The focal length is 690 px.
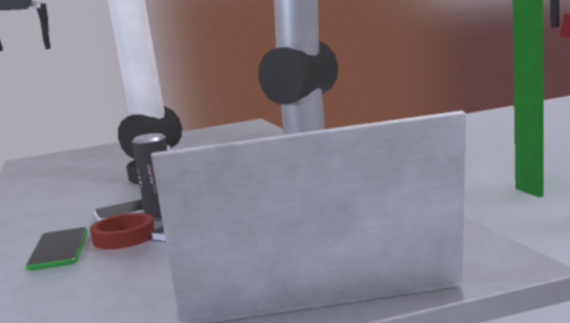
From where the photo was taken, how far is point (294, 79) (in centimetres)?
119.5

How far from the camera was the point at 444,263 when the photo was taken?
73.1cm

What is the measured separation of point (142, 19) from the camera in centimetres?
129.2

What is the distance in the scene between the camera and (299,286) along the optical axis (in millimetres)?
714

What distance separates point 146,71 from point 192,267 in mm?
701

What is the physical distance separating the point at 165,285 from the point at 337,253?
24.0 cm

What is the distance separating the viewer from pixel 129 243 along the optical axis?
978 millimetres

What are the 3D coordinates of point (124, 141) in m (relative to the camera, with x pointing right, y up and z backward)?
(-0.315, 0.039, -1.332)

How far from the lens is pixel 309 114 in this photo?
1.236 metres

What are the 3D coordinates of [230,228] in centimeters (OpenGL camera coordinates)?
(-5.4, -6.7, -67.8)

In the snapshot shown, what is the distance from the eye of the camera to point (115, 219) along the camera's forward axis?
105.0 centimetres

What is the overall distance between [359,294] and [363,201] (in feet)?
0.351

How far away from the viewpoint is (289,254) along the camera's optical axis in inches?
27.50

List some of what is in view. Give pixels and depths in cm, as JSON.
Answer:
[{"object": "phone", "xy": [57, 248], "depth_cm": 97.8}, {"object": "laptop", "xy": [313, 218], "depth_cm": 68.9}]
